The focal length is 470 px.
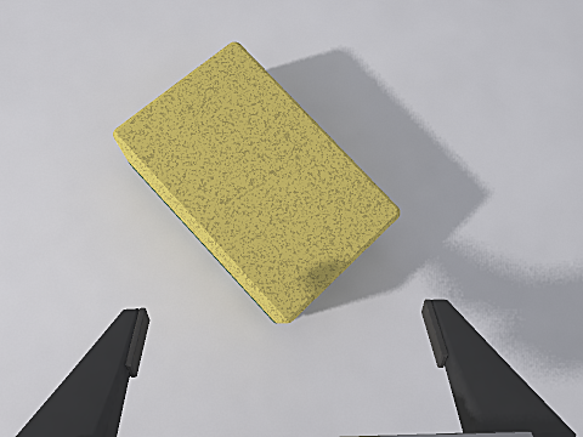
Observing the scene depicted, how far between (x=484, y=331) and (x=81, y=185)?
20.6cm

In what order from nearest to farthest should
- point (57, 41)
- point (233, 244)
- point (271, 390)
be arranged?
point (233, 244) < point (271, 390) < point (57, 41)

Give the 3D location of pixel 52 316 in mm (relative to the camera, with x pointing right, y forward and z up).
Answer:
(-105, 206, -43)

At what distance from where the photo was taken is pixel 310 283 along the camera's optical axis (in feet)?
0.619

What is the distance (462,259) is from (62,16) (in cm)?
23.7

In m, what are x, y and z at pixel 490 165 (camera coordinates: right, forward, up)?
(0.105, 0.251, 0.028)

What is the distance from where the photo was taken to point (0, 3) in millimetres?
235

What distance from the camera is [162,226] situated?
0.221 meters

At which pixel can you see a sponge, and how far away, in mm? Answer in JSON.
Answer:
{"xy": [256, 181], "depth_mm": 195}

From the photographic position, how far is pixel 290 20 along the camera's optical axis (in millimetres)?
255

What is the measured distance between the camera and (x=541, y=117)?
0.262 m

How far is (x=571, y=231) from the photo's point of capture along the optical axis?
0.817 ft

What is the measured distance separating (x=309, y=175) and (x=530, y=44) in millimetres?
170

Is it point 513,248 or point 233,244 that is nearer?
point 233,244

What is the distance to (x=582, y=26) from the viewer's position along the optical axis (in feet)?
0.918

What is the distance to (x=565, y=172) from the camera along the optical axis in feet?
0.841

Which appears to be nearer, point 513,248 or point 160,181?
point 160,181

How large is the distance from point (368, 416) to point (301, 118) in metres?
0.138
